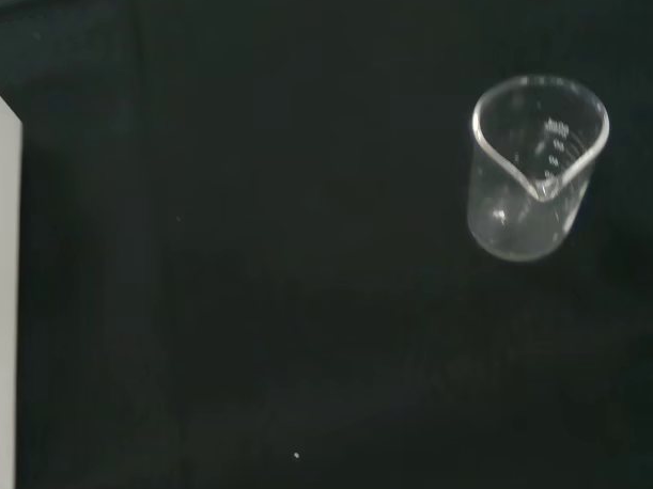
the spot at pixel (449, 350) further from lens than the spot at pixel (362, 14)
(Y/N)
N.
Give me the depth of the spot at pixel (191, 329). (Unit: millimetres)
323 mm.
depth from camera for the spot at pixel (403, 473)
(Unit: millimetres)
277 mm.
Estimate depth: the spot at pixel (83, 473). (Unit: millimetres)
292 mm.
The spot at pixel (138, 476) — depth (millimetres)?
289 mm.
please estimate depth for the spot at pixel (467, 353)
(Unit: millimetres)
301 mm.
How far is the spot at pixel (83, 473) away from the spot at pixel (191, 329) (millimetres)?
79 mm.
